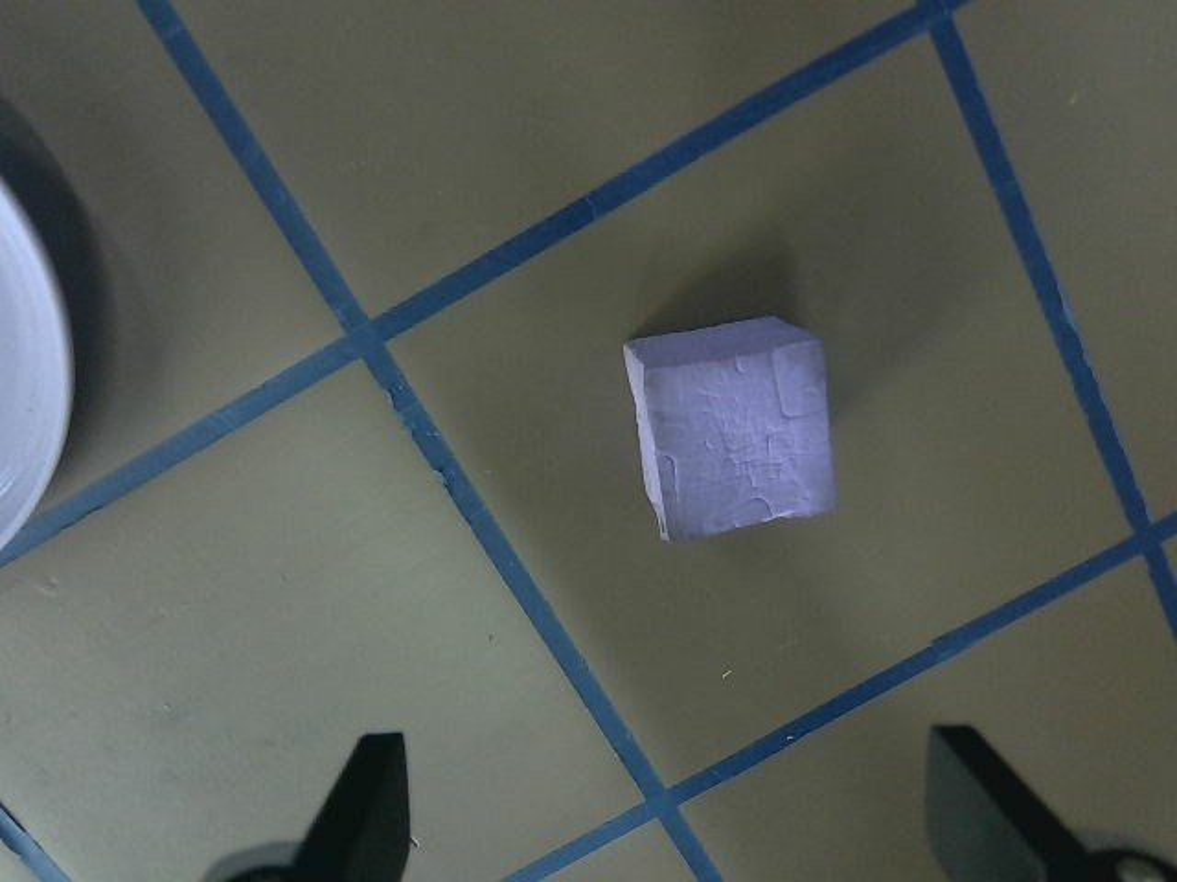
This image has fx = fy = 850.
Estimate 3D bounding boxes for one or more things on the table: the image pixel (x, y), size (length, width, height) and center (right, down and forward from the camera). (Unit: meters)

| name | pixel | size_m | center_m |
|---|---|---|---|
| purple cube | [732, 418] | [0.062, 0.061, 0.062] | [0.046, -0.008, 0.304] |

